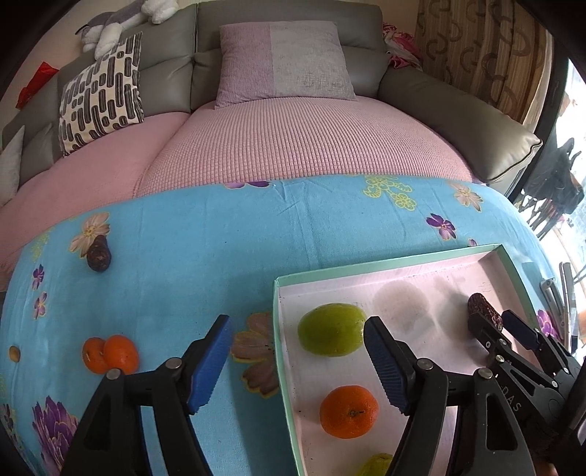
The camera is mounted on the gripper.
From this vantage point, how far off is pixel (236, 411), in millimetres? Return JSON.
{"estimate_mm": 137}
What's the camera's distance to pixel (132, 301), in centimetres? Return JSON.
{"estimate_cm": 18.1}
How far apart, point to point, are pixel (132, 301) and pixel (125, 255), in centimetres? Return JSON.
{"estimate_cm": 6.5}
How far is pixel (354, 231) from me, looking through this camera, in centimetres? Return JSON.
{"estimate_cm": 24.0}
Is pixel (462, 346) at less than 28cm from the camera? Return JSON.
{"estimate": true}
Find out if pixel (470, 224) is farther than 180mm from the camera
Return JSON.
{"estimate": true}
